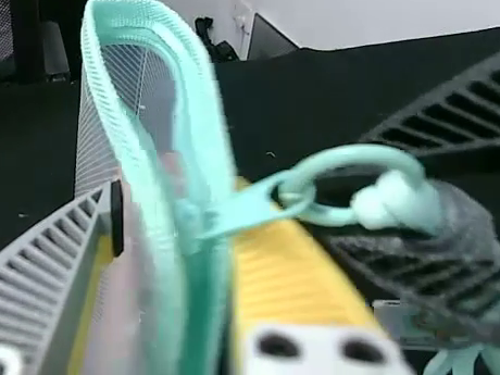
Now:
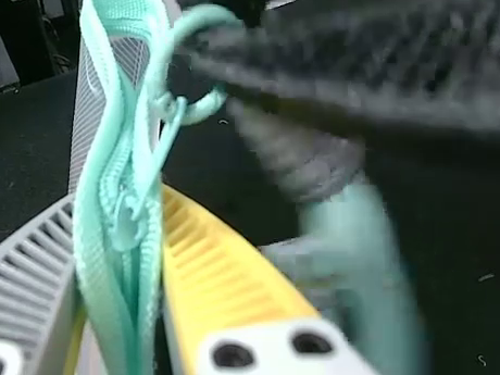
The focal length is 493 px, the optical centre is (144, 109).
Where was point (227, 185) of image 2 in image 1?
hidden
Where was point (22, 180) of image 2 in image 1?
[64, 172]
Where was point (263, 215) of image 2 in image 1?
hidden
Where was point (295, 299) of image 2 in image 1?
on the gripper
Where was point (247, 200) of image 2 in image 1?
hidden
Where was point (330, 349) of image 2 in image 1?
on the gripper
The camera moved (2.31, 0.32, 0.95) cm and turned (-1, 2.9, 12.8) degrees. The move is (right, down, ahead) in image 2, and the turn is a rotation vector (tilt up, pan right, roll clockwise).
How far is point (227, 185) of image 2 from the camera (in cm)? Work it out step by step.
Match in image 1: hidden, so can't triangulate
Depth ≈ 36.3 cm
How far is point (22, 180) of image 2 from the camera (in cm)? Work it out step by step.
Match in image 1: (64, 172)
Lens distortion: small
With the camera's turn undone = (64, 172) rotated by (1, -2.9, -12.8) degrees = (54, 183)
Disparity in x = 54 - 22 = 32 px
Pixels from centre = 54 - 144 = -90 px
Depth = (focal length * move right - pixels from centre * move ahead) / disparity = (493 * 2.31 - (-90) * 0.95) / 32 = (1138.83 - (-85.5)) / 32 = 1224.33 / 32 = 38.3 cm
